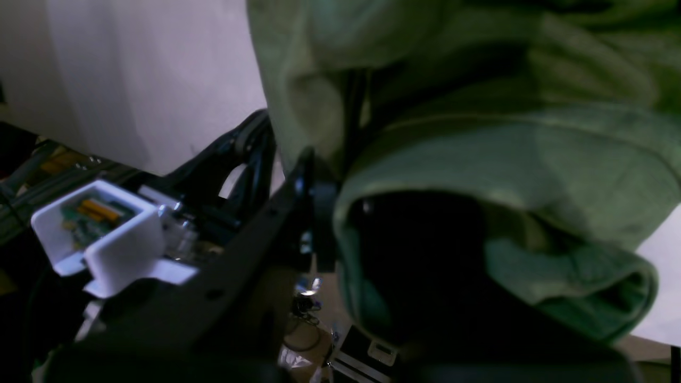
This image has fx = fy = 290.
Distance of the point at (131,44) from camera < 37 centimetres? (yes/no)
Yes
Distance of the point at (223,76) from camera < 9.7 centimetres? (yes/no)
No
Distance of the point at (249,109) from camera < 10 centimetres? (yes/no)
No
